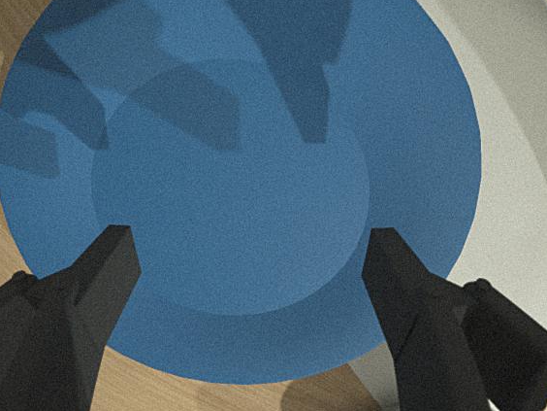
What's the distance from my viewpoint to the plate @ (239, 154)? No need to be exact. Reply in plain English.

From where the picture was taken, the plate @ (239, 154) is about 12 cm away.

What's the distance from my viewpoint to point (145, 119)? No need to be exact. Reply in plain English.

From where the picture was taken, point (145, 119) is about 11 cm away.

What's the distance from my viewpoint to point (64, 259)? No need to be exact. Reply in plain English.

From where the picture was taken, point (64, 259) is about 13 cm away.

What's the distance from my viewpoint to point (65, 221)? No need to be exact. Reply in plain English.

From where the picture was taken, point (65, 221) is about 12 cm away.

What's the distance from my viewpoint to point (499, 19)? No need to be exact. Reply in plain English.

From where the picture was taken, point (499, 19) is about 9 cm away.

